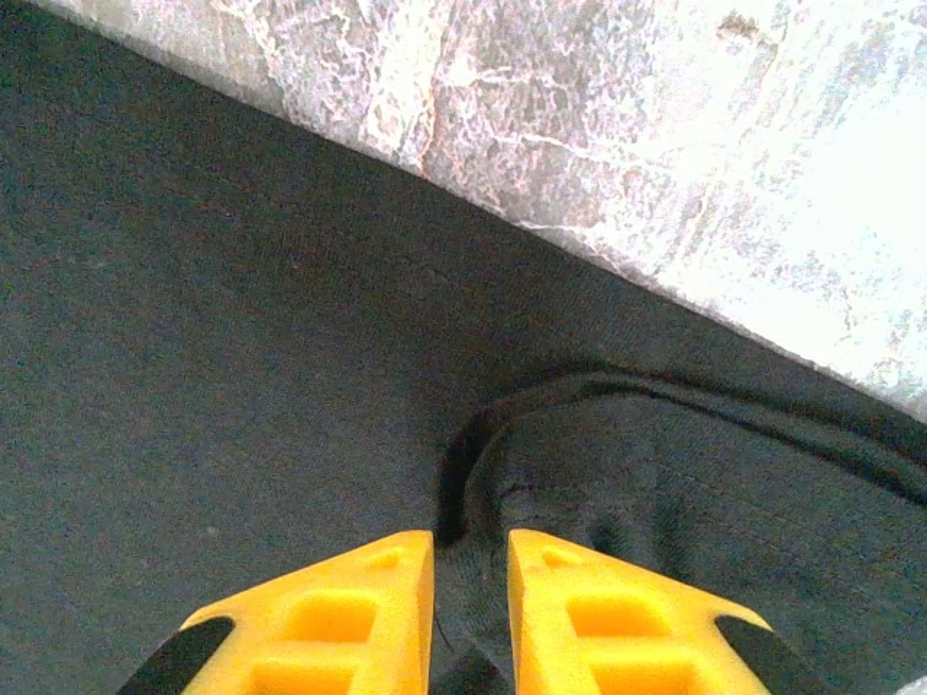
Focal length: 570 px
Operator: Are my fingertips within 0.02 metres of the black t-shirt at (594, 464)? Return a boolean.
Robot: False
